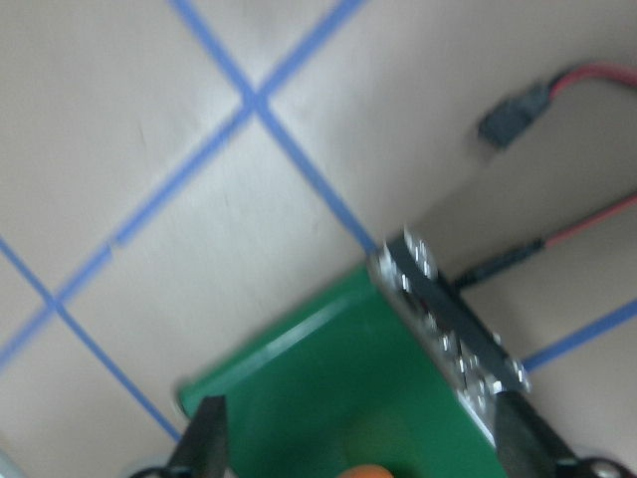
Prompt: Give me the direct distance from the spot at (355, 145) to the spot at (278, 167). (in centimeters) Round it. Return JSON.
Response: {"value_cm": 5}

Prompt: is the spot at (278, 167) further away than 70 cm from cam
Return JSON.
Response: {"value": false}

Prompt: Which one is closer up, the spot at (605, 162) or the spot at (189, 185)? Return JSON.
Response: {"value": "spot at (605, 162)"}

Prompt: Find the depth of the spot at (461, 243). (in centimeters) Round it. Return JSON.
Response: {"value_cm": 29}

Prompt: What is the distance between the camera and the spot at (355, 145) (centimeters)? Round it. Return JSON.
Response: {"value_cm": 28}

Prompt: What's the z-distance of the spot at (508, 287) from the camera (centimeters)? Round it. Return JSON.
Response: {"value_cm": 29}

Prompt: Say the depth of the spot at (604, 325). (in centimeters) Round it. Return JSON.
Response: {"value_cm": 29}

